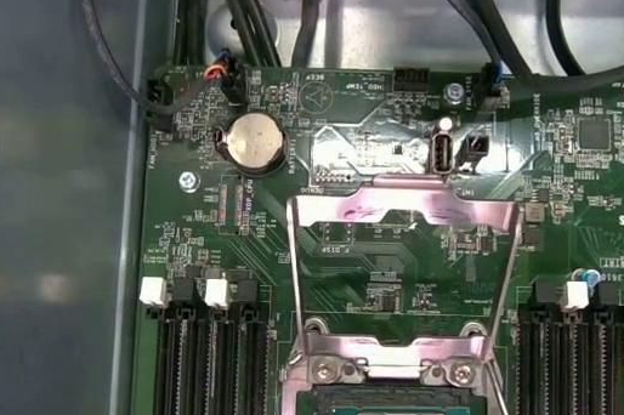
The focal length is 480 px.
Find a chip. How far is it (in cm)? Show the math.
Pixel: (594, 130)
Opposite edges: (578, 134), (610, 134)
Span in pixels = 610 - 578 = 32 px
Real span ≈ 1.2 cm
Depth = focal length * real span / span in pixels = 480 * 1.2 / 32 = 18.0 cm
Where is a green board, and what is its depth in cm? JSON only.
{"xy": [400, 279], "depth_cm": 17.0}
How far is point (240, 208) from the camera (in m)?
0.172
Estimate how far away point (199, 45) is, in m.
0.192
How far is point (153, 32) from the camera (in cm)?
17.9
